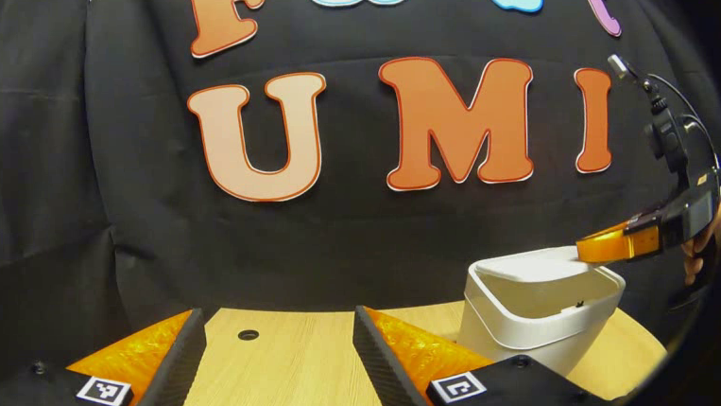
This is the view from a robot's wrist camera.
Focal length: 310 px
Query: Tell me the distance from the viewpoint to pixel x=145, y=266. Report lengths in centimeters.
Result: 61.6 cm
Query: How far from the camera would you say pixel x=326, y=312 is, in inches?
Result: 28.8 in
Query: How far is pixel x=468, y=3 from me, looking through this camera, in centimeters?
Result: 50.8 cm
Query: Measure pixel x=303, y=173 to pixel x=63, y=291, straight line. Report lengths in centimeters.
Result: 65.0 cm
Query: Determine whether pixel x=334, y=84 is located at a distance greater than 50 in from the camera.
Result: no
